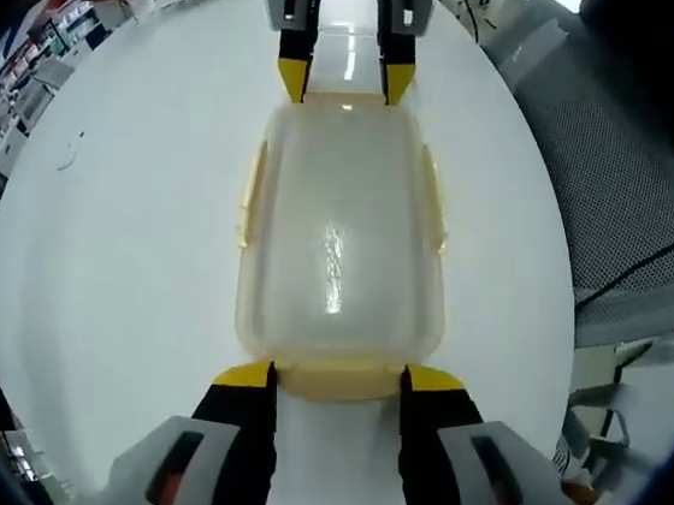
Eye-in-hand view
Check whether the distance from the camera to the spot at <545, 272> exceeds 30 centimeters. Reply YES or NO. NO.
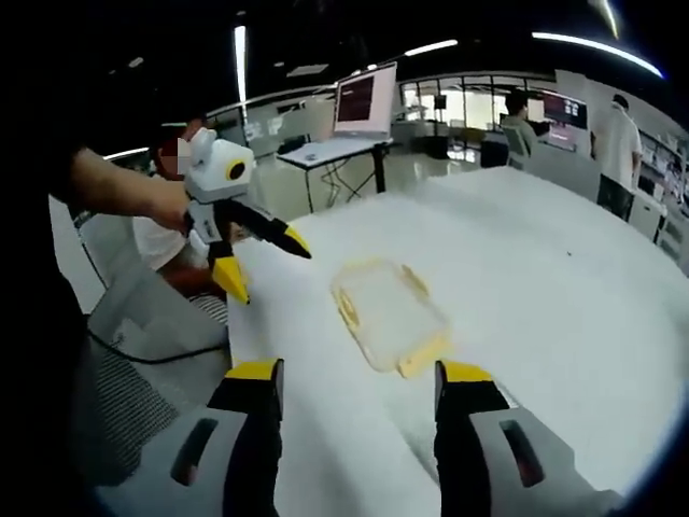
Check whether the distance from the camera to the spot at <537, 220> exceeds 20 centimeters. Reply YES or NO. YES.
